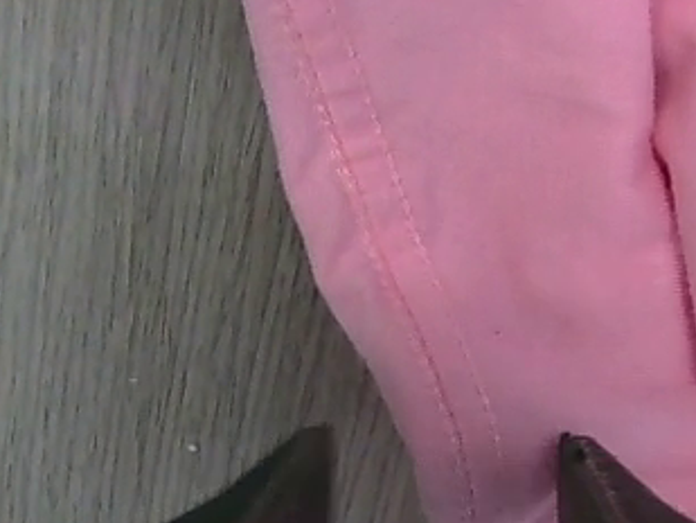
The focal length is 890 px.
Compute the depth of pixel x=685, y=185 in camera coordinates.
About 14.6 cm.
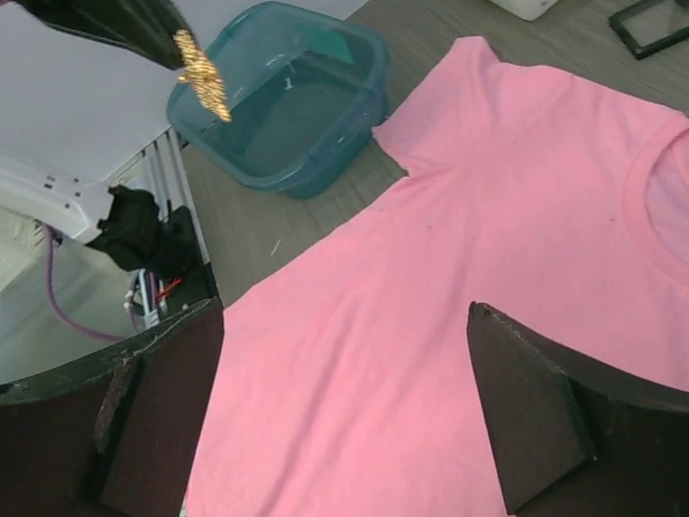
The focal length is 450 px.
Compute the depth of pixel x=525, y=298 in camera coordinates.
About 41.9 cm.
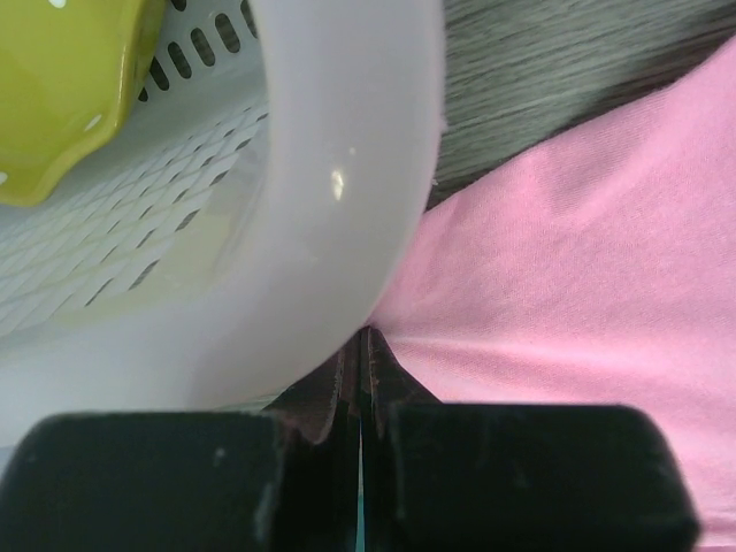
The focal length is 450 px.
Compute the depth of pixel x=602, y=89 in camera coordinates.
About 11.8 cm.
